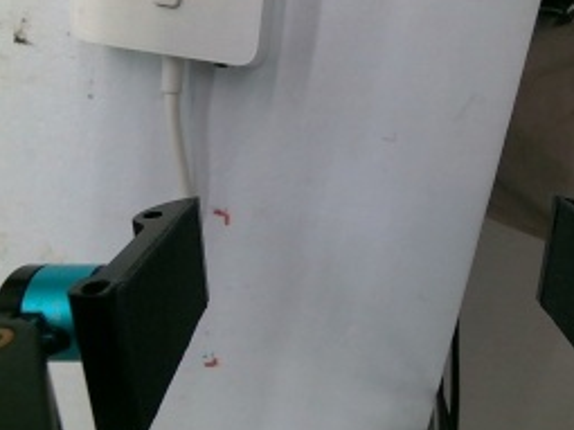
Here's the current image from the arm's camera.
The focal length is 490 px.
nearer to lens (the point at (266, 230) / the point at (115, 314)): the point at (115, 314)
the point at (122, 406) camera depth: 7.8 cm
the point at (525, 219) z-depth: 41.5 cm
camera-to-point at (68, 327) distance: 8.1 cm
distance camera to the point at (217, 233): 28.1 cm
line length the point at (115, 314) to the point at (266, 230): 20.5 cm
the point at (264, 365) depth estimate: 30.2 cm
